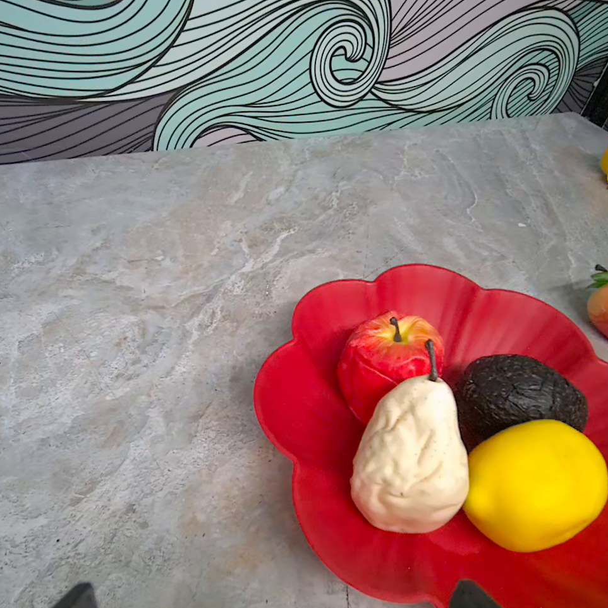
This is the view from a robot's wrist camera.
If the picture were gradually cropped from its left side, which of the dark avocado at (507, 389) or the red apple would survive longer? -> The dark avocado.
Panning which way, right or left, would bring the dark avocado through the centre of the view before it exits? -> Right.
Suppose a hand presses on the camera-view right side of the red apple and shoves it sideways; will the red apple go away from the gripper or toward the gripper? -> Toward the gripper.
